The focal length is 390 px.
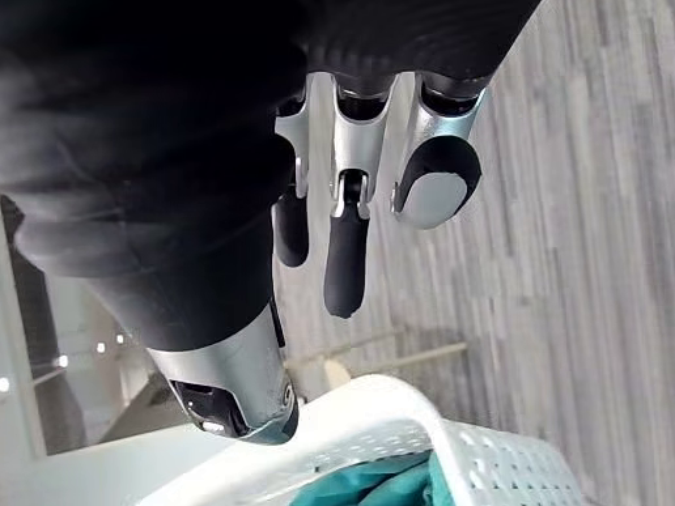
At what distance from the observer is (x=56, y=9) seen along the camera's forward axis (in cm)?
3.4

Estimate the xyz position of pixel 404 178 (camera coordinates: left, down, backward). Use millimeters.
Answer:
(-19, -21, -115)

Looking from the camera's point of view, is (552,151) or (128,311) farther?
(552,151)

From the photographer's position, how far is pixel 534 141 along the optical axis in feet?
3.082

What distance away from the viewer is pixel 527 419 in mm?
1076

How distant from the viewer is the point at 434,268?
4.639ft

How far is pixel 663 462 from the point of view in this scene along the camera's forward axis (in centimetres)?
75.1

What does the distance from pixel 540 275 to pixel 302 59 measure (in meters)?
1.038

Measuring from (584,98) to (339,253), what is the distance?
868mm

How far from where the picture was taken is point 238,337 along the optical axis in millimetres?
65

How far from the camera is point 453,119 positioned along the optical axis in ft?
0.352

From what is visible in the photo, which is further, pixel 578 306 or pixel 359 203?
pixel 578 306

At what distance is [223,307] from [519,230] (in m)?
1.060

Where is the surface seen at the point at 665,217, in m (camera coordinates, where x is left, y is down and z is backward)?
(-0.536, -0.056, -0.709)

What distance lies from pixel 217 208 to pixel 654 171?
2.835 feet

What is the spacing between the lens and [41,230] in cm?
4.7

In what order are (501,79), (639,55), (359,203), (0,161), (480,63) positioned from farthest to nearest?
(501,79) → (639,55) → (359,203) → (480,63) → (0,161)

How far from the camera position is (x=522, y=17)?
0.069 meters

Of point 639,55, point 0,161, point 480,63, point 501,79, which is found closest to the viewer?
point 0,161

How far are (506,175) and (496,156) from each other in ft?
0.195

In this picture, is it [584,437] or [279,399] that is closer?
[279,399]

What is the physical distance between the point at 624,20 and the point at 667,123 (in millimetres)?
192

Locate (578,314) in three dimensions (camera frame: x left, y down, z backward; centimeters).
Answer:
(-50.9, 13.3, -88.8)
